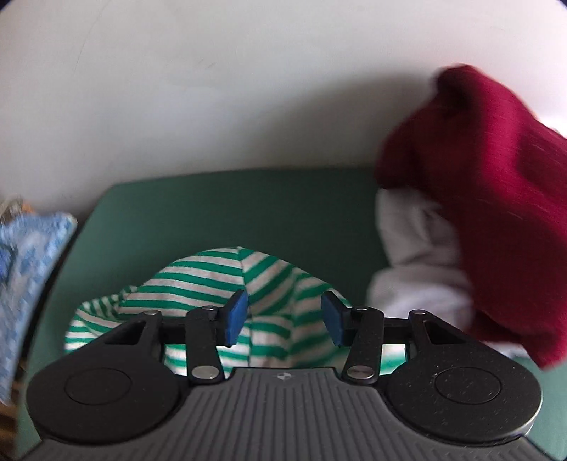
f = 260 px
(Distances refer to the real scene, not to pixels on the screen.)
### Can you estimate how far the spot at pixel (155,87) is from the spot at pixel (179,249)? Tell me briefly.
I'd say 213 millimetres.

### Depth to the spot at pixel (179,249), please. Tell me briefly.
About 299 millimetres from the camera.

### The spot at pixel (263,105) is how far from the camera? Tell me briefly.
I'd say 285 millimetres.

### What depth would a depth sensor at the camera report for the spot at pixel (499,229)? Tell me briefly.
Maybe 137 millimetres.

### Can you tell me whether the spot at pixel (405,232) or the spot at pixel (155,87) is closer to the camera? Tell me briefly.
The spot at pixel (405,232) is the nearer one.

### Can you measure the spot at pixel (333,106) to the spot at pixel (499,229)? Tell me briefly.
~214 millimetres

### What's the depth of the spot at pixel (333,106) in this frame? Tell me briefly.
271 millimetres, roughly.

### Report the depth value at the spot at pixel (352,81). Tell me briefly.
Estimated at 242 millimetres.

